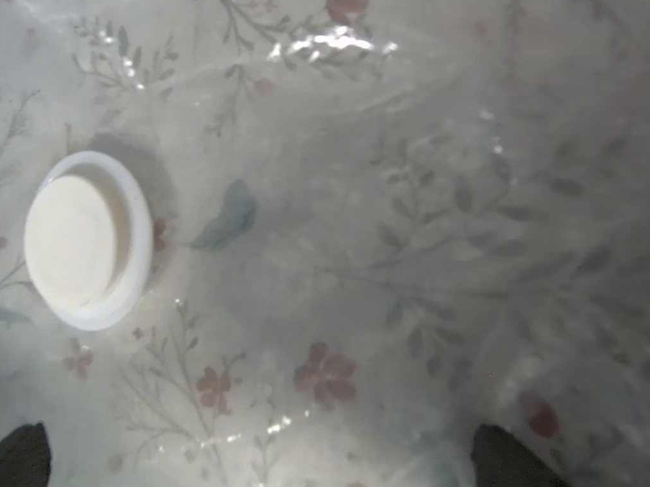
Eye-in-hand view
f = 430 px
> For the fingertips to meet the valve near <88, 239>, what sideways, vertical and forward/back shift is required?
left 2.5 in, up 0.5 in, forward 2.6 in
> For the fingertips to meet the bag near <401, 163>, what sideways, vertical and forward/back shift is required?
right 1.3 in, up 1.9 in, forward 1.6 in
